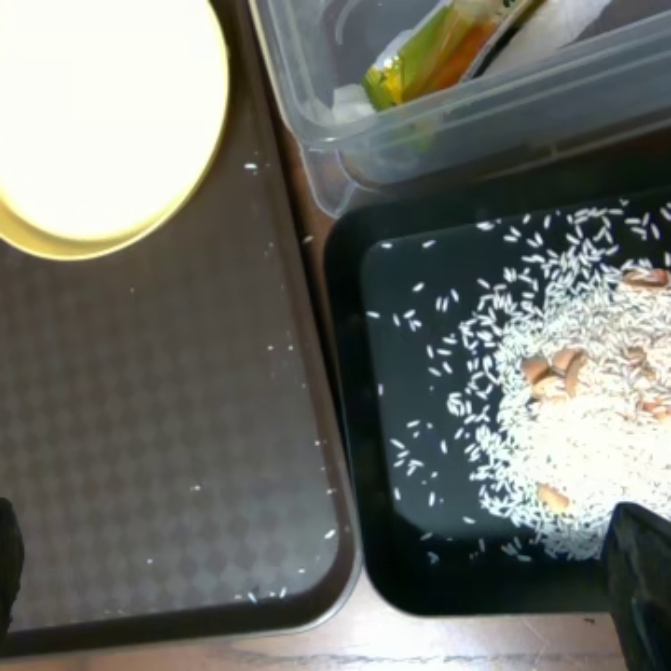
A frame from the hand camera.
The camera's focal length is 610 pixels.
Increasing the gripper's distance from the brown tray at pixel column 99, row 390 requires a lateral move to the right.
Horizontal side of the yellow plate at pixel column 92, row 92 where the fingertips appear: right
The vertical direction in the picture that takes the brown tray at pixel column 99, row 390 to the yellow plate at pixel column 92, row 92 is up.
